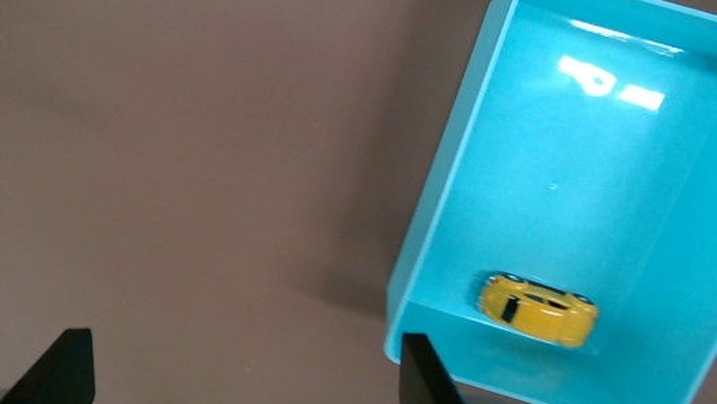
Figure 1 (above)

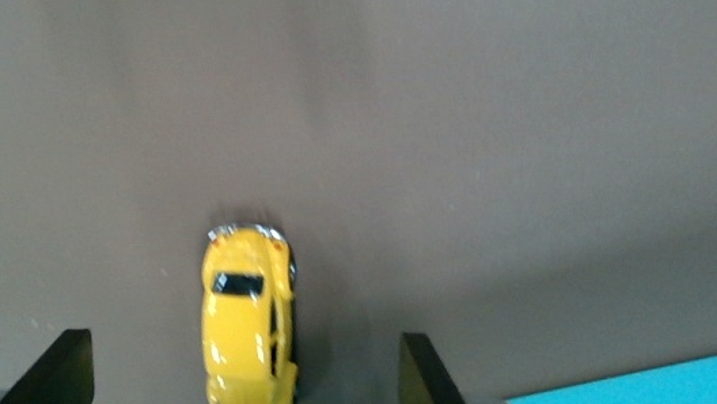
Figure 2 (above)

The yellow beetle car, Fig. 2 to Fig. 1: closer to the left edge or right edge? Right edge.
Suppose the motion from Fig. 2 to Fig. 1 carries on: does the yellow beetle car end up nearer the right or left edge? Right.
